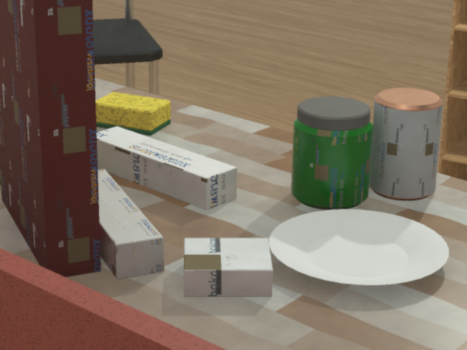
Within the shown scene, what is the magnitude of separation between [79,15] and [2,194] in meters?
0.310

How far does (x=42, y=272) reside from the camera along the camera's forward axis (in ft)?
2.241

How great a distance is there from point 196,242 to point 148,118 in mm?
387

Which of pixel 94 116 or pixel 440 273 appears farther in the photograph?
pixel 440 273

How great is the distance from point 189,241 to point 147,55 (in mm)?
1995

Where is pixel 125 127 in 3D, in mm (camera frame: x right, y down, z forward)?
(-139, -62, 1386)

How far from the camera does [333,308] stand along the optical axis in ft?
3.117

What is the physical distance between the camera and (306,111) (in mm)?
1134

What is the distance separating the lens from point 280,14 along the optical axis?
549.0 centimetres

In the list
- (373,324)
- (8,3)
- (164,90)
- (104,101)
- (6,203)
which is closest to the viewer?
(373,324)

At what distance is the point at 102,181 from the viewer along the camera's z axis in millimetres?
1126

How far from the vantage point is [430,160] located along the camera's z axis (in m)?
1.172

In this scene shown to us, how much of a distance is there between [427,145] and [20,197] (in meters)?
0.434

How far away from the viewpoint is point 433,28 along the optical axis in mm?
5244

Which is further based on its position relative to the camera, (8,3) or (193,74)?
(193,74)

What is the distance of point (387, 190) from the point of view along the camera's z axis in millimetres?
1183

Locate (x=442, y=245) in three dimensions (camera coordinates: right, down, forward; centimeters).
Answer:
(20.2, 6.8, 104.2)
